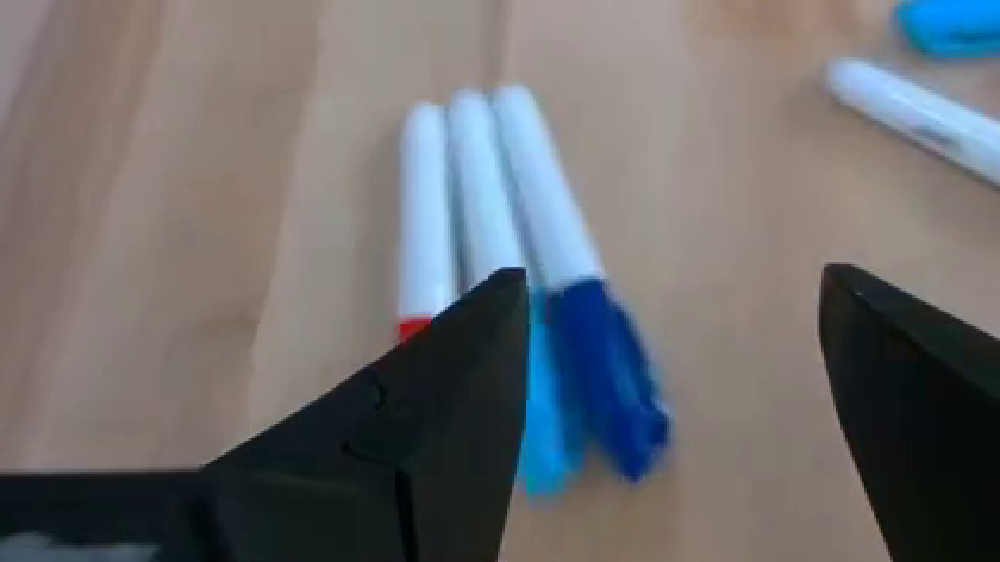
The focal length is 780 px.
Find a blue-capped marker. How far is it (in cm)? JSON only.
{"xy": [984, 17], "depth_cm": 17.4}
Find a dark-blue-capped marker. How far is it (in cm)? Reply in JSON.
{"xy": [603, 358], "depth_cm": 14.7}
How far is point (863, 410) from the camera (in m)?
0.09
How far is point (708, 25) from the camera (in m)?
0.19
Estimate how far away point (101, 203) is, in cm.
17.9
